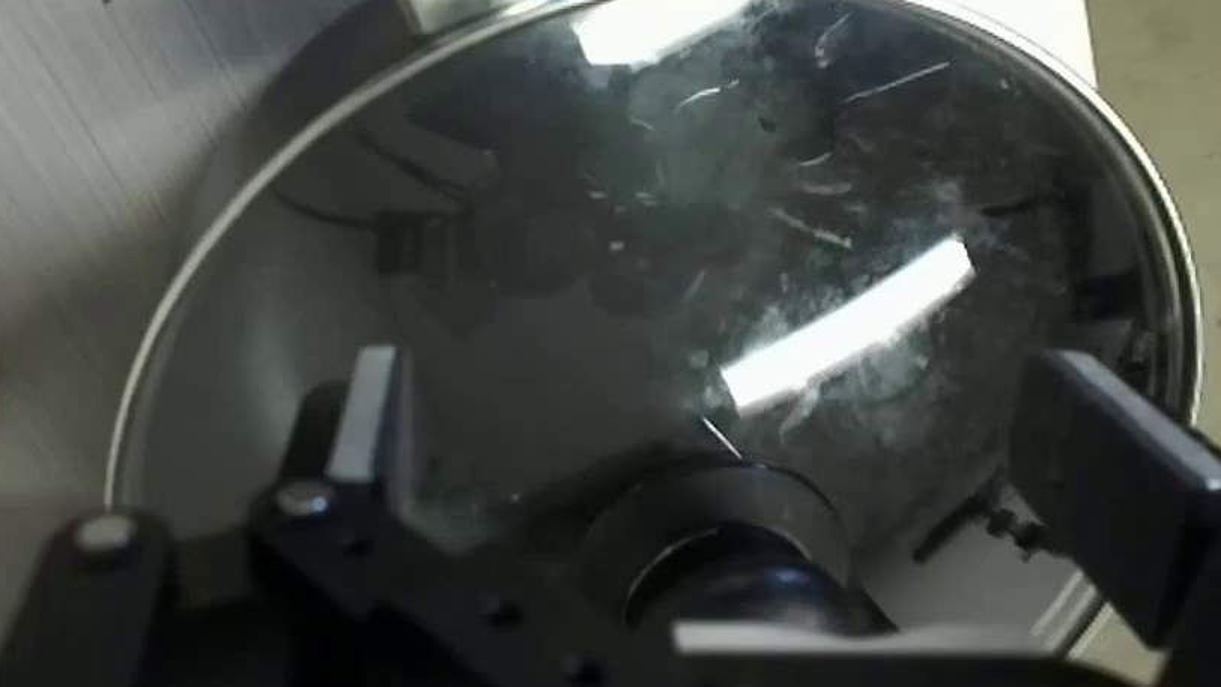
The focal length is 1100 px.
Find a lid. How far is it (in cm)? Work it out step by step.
Location: (722, 220)
Endpoints: (213, 239), (1188, 288)
Span in pixels = √((1188 − 213)² + (288 − 239)²) = 976 px
Actual span ≈ 19.9 cm
Distance = focal length × actual span / span in pixels = 1100 × 19.9 / 976 = 22.4 cm
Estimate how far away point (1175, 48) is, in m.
1.440
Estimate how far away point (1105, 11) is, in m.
1.397
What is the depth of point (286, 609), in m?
0.111
